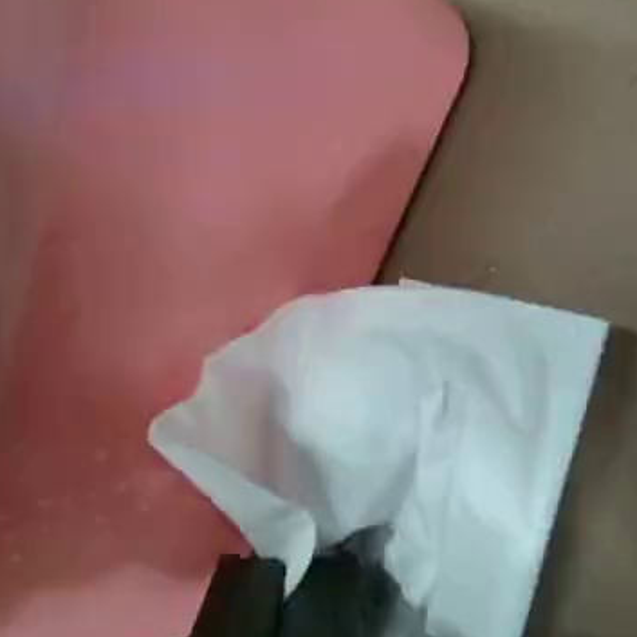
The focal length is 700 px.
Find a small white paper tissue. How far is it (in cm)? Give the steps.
Position in the image: (417, 412)
Edge pixels: (177, 404), (554, 510)
Size in the image = sqrt((554 - 177)**2 + (510 - 404)**2) = 392 px
True size ~ 7.6 cm
Distance = focal length * true size / size in the image = 700 * 7.6 / 392 = 13.6 cm
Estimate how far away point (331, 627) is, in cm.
12.0
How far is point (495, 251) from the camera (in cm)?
14.6
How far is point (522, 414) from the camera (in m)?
0.14
